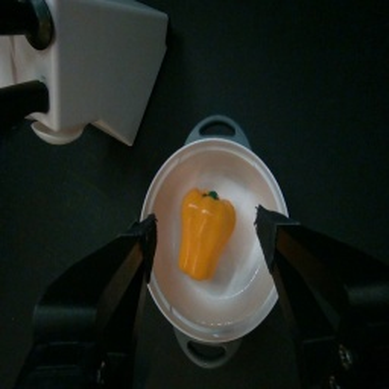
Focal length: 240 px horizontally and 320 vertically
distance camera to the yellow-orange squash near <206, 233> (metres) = 0.183
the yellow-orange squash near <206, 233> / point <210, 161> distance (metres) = 0.045
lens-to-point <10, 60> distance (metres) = 0.158
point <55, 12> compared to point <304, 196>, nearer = point <55, 12>
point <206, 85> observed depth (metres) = 0.243
